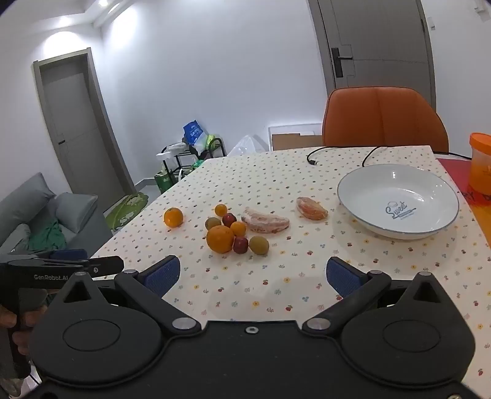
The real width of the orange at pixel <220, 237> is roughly 0.041 m.
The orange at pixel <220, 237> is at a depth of 0.323 m.
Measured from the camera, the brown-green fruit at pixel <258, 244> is 0.308 m away.
